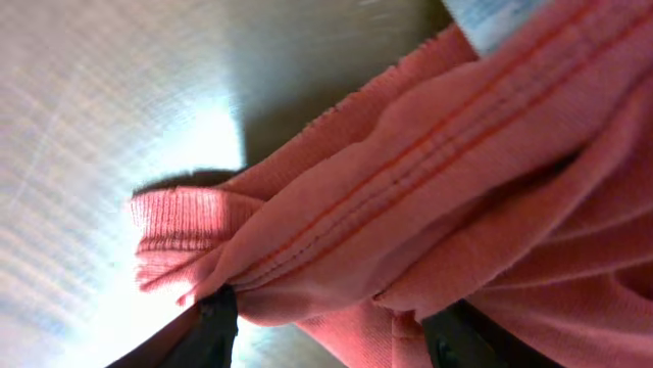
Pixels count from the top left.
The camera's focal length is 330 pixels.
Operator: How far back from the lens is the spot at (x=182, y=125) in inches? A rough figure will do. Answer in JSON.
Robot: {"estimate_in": 3}
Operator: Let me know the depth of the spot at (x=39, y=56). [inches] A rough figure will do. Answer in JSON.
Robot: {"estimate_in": 3}
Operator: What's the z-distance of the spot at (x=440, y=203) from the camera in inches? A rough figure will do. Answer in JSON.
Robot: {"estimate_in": 3}
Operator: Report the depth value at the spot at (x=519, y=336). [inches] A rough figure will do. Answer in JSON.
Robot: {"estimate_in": 4}
